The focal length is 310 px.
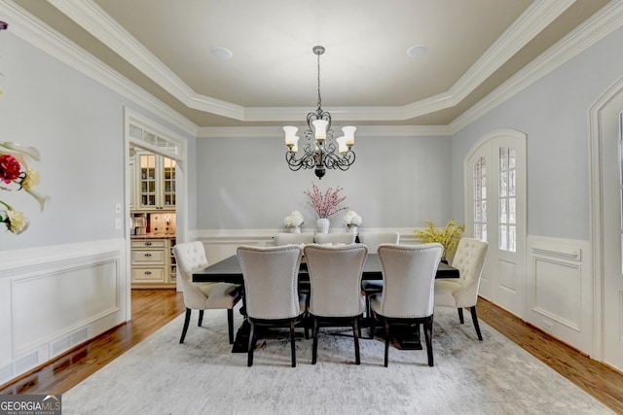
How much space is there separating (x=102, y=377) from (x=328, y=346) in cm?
177

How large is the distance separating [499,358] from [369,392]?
1.22 meters

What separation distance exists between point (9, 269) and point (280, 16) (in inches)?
110

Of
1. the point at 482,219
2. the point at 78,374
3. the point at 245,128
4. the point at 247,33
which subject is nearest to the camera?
the point at 78,374

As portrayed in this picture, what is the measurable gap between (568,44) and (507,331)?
266cm

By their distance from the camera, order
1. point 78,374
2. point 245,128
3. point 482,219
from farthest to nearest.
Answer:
point 245,128
point 482,219
point 78,374

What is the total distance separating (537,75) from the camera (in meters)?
3.04

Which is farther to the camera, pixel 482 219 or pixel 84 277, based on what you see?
pixel 482 219

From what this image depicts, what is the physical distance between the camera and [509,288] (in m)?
3.61

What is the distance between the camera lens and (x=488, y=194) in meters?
4.04

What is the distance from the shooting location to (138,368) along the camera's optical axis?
2.41m

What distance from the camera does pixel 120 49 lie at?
9.14ft

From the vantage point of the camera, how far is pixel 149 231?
548 centimetres

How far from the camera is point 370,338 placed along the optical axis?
292cm

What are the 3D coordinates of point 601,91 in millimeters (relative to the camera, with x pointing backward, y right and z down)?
(-2367, 2224, -890)

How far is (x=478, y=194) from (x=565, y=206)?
163 cm

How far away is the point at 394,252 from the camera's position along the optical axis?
229 cm

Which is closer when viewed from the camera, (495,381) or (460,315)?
(495,381)

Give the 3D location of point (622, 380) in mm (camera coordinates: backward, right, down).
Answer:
(-2141, 2160, 1203)

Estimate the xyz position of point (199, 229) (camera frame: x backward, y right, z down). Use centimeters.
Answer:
(-518, -189, 38)

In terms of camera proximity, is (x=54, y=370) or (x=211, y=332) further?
(x=211, y=332)

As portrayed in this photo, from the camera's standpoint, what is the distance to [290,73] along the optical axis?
3572 mm

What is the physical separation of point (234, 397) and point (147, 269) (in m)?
3.66
